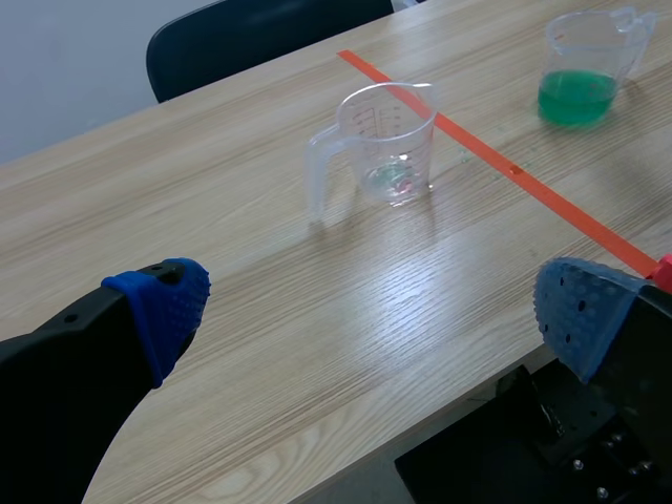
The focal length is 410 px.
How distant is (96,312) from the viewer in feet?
0.252

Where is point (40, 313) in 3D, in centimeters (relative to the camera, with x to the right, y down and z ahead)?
(-28.7, 5.1, 39.1)

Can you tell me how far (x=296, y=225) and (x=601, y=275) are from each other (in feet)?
1.136

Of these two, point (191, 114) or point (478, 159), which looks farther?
point (191, 114)

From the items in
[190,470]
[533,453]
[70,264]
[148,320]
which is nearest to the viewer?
[148,320]

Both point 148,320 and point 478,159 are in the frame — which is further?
point 478,159

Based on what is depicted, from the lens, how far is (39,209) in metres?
0.499

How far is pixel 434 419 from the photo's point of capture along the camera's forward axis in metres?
0.284

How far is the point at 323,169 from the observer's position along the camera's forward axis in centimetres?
38.6

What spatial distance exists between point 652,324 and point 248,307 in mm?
319

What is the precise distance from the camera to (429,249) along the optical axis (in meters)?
0.372

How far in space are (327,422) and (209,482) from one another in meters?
0.087

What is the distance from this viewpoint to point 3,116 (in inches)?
26.67

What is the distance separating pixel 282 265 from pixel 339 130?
0.434 feet

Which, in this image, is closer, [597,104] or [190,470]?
[190,470]

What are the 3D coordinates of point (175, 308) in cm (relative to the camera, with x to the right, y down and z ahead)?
(-3.9, 1.1, 9.7)

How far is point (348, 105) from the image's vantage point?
1.286ft

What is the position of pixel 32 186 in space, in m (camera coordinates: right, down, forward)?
(-0.404, -0.097, 0.536)

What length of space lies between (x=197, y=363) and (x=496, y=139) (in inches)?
15.05

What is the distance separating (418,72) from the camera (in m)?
0.572

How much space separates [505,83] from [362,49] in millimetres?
236

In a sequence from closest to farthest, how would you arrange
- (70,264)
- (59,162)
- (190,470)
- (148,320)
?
(148,320) → (190,470) → (70,264) → (59,162)

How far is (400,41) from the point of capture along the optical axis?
2.111 feet
